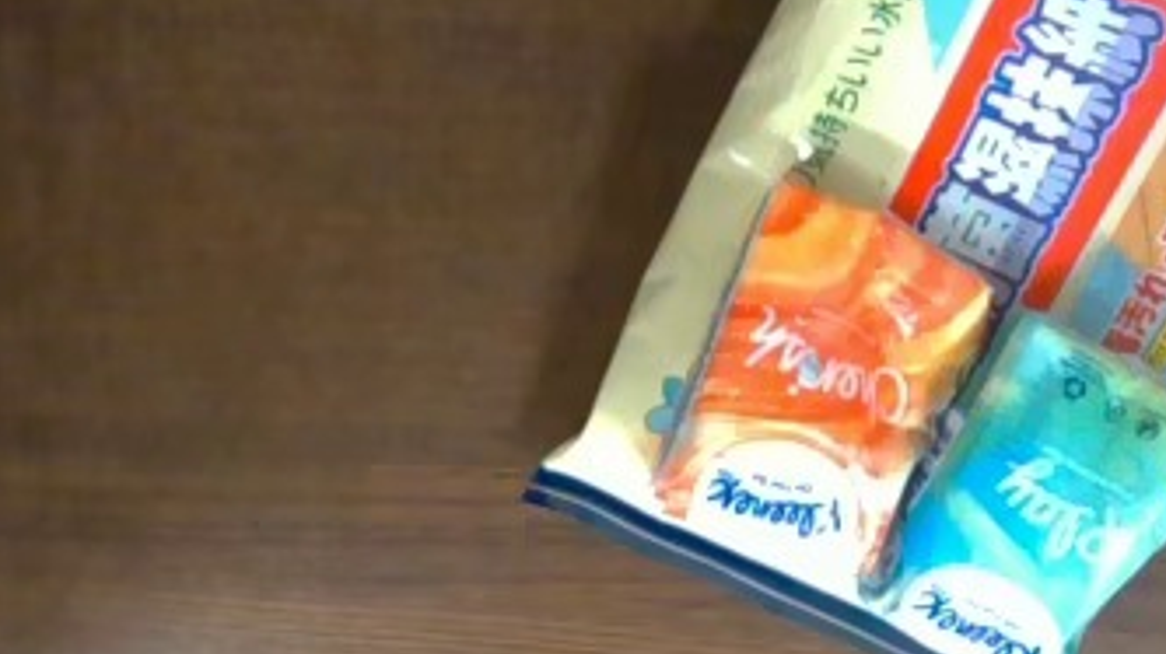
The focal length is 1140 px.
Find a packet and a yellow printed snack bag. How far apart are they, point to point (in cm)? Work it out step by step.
Packet: pixel (1090, 459), depth ≈ 22.8 cm
Yellow printed snack bag: pixel (1090, 26), depth ≈ 24.1 cm
Difference across the image ≈ 9.3 cm
Depth difference = 24.1 - 22.8 = 1.3 cm
Total distance = sqrt(difference across the image^2 + depth difference^2) = sqrt(9.3^2 + 1.3^2) = 9.4 cm
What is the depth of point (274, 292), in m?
0.30
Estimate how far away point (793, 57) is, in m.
0.26
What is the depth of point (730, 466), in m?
0.24
